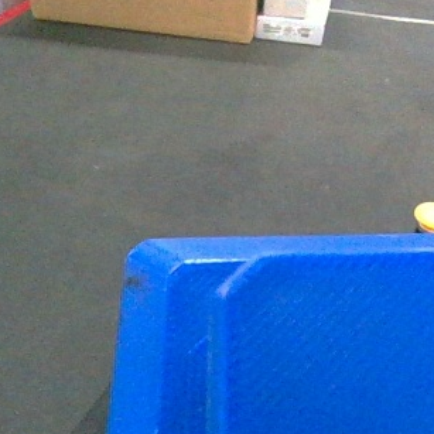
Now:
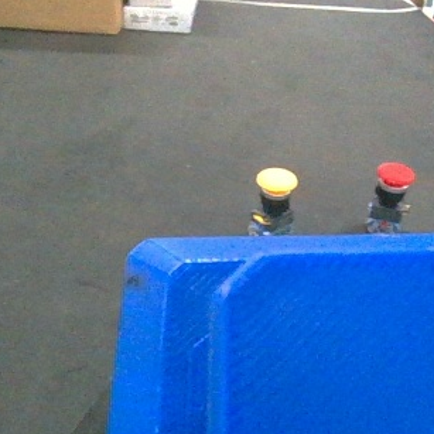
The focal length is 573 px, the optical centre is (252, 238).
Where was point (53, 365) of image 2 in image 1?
hidden
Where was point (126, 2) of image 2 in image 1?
[260, 11]
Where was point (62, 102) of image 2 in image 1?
[199, 110]
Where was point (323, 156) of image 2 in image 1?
out of view
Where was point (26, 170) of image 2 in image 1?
[165, 178]
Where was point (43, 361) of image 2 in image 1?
hidden
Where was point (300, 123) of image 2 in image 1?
out of view
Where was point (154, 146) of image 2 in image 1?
[291, 163]
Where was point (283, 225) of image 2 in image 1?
out of view
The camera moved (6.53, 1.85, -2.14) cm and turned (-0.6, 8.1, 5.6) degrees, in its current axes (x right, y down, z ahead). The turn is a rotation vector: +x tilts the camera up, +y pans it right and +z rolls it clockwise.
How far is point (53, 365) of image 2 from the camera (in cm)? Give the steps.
In image 1: hidden, so can't triangulate
Depth ~ 44.4 cm
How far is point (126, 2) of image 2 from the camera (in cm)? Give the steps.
In image 1: (260, 11)
Lens distortion: small
Corrected for the turn = (260, 11) rotated by (0.6, -8.1, -5.6) degrees = (156, 6)
Shift in x = 156 - 126 = 30 px
Pixels from centre = 156 - 252 = -96 px
Depth = (focal length * move right - pixels from centre * move ahead) / shift = (573 * 6.53 - (-96) * (-2.14)) / 30 = (3741.69 - 205.44) / 30 = 3536.25 / 30 = 117.9 cm
